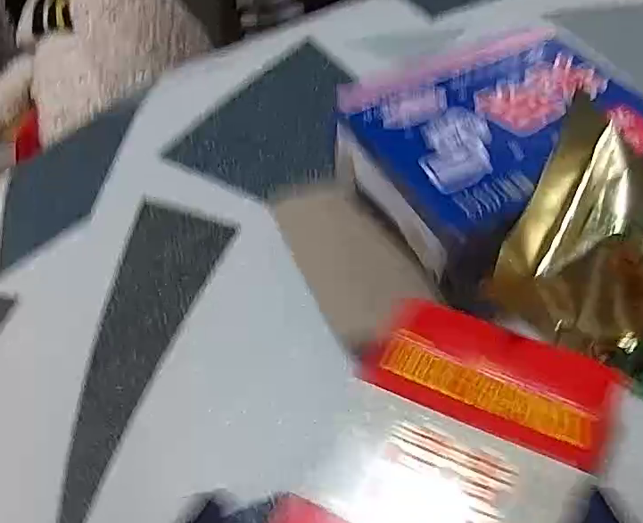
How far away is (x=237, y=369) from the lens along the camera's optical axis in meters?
0.164

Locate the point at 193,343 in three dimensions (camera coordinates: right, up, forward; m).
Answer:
(-0.043, -0.026, 0.177)

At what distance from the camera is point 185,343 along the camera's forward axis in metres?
0.178

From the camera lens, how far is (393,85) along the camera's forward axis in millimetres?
171

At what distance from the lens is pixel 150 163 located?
26.0 cm

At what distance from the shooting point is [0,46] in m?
0.524

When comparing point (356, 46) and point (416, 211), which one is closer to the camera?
point (416, 211)

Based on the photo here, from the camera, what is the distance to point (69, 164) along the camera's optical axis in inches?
11.45

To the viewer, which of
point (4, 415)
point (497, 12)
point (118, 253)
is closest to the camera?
point (4, 415)

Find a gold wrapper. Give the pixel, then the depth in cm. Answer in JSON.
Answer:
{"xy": [593, 238], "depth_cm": 11.0}

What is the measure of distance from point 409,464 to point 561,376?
0.125 ft

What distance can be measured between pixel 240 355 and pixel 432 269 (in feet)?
0.214

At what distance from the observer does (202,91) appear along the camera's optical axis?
0.295 m

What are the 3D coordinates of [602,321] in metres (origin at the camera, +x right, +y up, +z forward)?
(0.063, -0.012, 0.111)

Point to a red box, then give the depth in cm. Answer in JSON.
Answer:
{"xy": [432, 515], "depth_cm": 9.8}

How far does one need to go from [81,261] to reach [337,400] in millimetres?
141

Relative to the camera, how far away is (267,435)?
147 millimetres

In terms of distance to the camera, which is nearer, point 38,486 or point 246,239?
point 38,486

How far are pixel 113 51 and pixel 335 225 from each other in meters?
0.321
